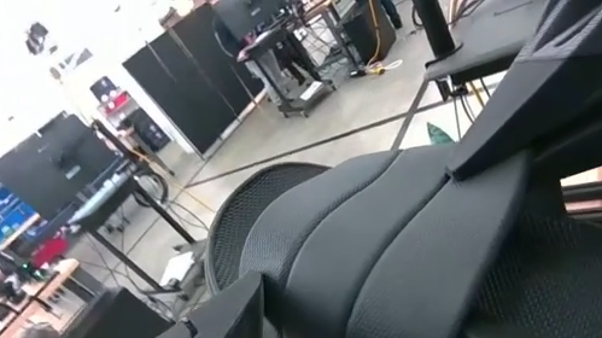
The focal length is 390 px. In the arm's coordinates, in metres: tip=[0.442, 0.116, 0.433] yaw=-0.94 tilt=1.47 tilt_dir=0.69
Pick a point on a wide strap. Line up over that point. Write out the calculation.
Wide strap: at (390, 264)
Where the gripper would land: (331, 287)
Offset right in the image: about 0.019 m
Offset up in the image: about -0.016 m (measured parallel to the ground, though from here the point appears above the landing spot)
Image right, in the arm's axes = (cos(yaw), sin(yaw)) = (cos(-0.94), sin(-0.94)) = (0.590, -0.808)
Image up, in the arm's axes = (-sin(yaw), cos(yaw)) = (0.808, 0.590)
Move = offset right * image right + offset up * image up = 0.019 * (0.590, -0.808) + (-0.016) * (0.808, 0.590) = (-0.002, -0.025) m
New position = tip + move = (0.442, 0.116) + (-0.002, -0.025) = (0.440, 0.091) m
Distance to move = sqrt((-0.002)^2 + (-0.025)^2) = 0.025 m
Already lined up (within 0.02 m)? 0.025 >= 0.02, so no
